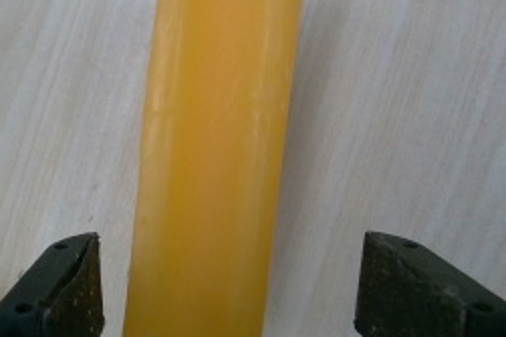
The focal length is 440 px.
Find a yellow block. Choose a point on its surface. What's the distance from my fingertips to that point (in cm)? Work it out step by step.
Where the fingertips would meet: at (233, 259), depth ≈ 11.4 cm
Yellow block: at (220, 73), depth ≈ 12.1 cm
Forward = object depth - fingertip depth = 12.1 - 11.4 = 0.7 cm
Right of the fingertips ≈ -0.3 cm
Down from the fingertips ≈ -5.1 cm
Straight-line distance = √(forward² + right² + down²) = √(0.7² + (-0.3)² + (-5.1)²) = 5.2 cm
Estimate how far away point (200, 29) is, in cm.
12.0
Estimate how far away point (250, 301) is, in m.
0.127
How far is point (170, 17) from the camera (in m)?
0.123
